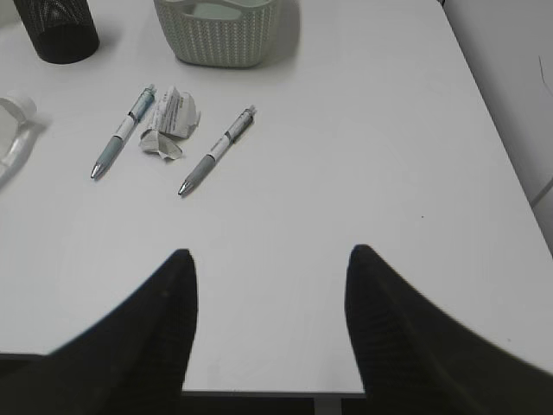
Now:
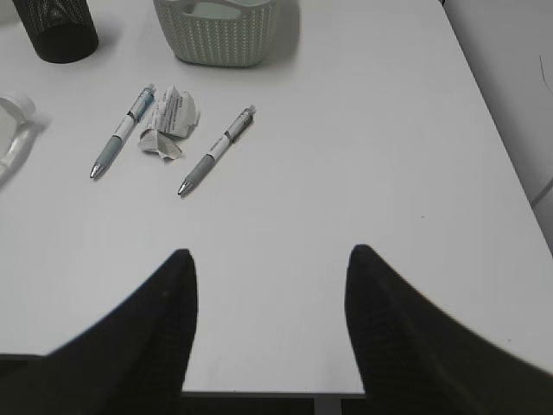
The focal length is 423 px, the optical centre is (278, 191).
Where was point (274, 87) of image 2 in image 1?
[274, 88]
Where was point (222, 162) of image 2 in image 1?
[223, 162]
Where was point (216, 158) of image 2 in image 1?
[216, 158]
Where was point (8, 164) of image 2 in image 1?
[9, 164]
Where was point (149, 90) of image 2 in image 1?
[149, 90]
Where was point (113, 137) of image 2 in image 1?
[114, 137]
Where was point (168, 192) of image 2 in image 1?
[169, 192]
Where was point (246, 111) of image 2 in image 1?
[247, 111]
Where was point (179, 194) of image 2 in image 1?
[179, 194]
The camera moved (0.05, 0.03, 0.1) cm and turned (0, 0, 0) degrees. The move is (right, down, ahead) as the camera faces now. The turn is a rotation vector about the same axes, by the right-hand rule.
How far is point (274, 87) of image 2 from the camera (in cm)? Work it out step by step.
Same point in image 1: (274, 88)
Lens distortion: small
With the camera's turn undone = (274, 88) rotated by (0, 0, 0) degrees = (274, 88)
Shift in y = 88 - 87 = 1 px, too small to triangulate
Depth by eye ~ 52.4 cm
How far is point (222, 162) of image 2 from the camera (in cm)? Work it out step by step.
Same point in image 1: (223, 162)
Lens distortion: small
With the camera's turn undone = (223, 162) rotated by (0, 0, 0) degrees = (223, 162)
Shift in x = 223 - 222 = 1 px, too small to triangulate
Depth by eye ~ 44.7 cm
